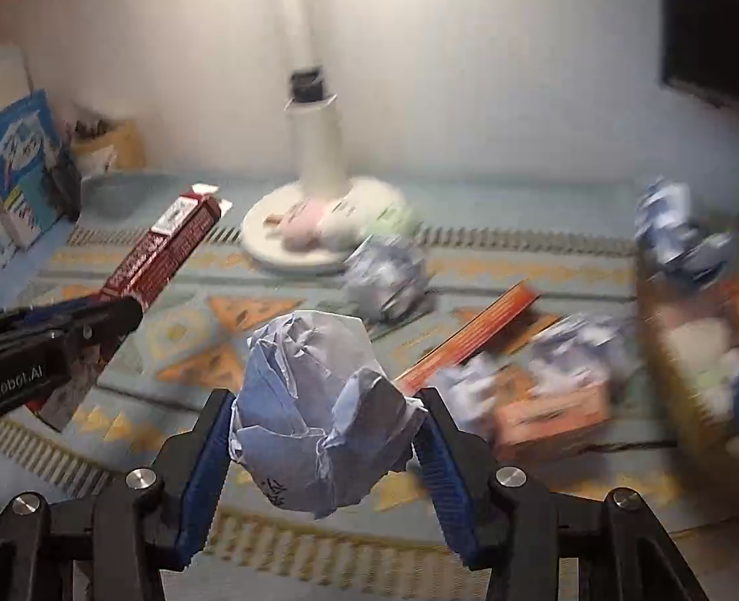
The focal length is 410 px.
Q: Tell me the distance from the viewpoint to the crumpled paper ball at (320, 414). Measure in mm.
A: 101 mm
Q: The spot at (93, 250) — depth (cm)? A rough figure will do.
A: 42 cm
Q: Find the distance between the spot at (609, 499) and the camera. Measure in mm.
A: 69 mm
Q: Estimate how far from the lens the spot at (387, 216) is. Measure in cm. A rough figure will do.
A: 33 cm
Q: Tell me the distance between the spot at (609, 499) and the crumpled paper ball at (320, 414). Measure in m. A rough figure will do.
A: 0.07 m
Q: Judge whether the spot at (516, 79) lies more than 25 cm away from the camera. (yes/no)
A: yes
